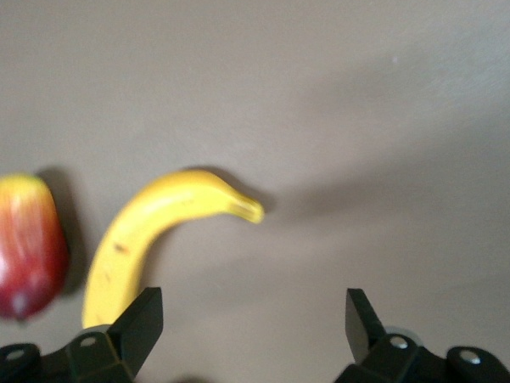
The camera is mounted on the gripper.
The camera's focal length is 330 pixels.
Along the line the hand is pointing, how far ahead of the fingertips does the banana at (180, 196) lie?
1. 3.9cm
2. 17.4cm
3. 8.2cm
3. 8.2cm
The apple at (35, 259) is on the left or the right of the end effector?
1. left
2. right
1. left
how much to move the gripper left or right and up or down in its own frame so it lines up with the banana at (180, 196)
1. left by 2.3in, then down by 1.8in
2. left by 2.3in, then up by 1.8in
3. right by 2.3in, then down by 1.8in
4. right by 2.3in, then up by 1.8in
2. left by 2.3in, then up by 1.8in
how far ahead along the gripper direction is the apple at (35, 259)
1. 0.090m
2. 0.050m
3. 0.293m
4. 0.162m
1. 0.090m
